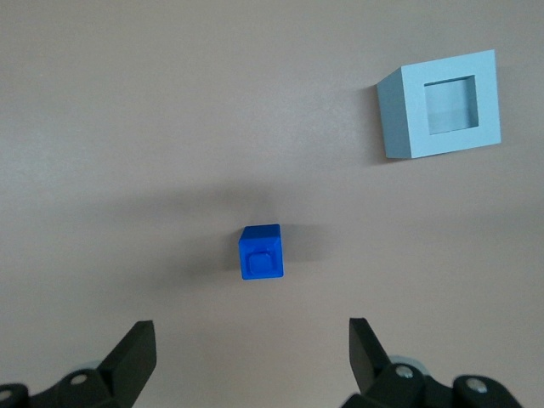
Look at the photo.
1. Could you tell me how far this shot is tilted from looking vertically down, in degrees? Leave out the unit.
8
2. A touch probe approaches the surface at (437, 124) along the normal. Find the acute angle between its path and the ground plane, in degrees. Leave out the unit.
89
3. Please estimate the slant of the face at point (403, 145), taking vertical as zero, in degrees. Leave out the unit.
2
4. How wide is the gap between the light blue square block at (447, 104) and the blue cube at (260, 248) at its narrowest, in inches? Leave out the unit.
5.9
